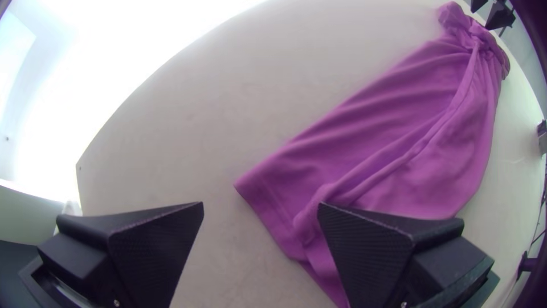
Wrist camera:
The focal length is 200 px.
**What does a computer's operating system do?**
It manages the computer's hardware and lets other programs run on it.

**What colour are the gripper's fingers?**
Black

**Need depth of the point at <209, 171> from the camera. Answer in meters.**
The point at <209, 171> lies at roughly 0.200 m from the camera.

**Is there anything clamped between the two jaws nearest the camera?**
No, the jaws are open with nothing clamped between them.

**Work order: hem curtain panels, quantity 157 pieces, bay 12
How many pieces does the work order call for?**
157 pieces

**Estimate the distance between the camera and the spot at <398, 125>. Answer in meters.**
In camera coordinates, the spot at <398, 125> has a depth of 0.165 m.

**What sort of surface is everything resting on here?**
It is a plain, pale, smooth surface that looks like a tabletop.

